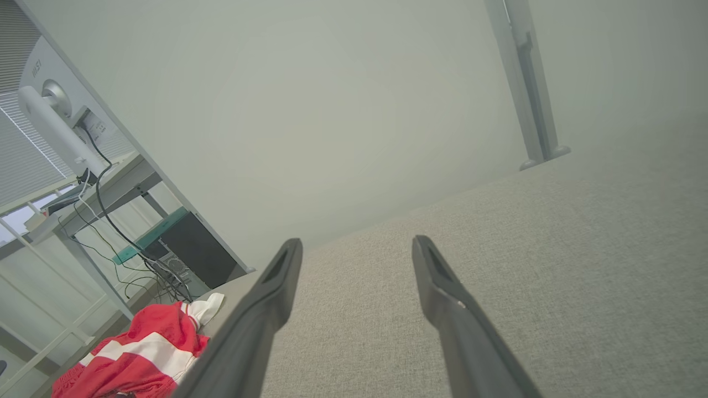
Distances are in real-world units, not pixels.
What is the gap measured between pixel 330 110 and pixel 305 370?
571 mm

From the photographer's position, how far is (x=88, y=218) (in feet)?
3.515

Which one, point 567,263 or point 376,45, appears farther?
point 376,45

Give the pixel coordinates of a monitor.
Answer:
(55, 115)

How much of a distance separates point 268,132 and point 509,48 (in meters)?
0.577

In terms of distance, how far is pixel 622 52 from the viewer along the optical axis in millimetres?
499

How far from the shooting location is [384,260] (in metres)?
0.365

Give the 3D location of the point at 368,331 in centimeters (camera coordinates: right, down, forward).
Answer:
(1.6, 11.0, 27.3)

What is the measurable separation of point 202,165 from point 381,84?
562mm

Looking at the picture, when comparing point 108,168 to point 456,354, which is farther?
point 108,168

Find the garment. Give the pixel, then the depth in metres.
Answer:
[144, 353], 0.386 metres

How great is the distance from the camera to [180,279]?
4.900 feet

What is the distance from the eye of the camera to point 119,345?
426mm

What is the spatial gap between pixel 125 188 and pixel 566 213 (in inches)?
51.30

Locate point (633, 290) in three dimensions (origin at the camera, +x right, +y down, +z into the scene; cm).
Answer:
(19.8, 4.8, 18.4)

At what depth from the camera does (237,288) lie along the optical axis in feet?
1.829

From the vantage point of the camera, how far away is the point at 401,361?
0.751 ft

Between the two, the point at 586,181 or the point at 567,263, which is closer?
the point at 567,263

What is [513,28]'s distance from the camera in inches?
20.53
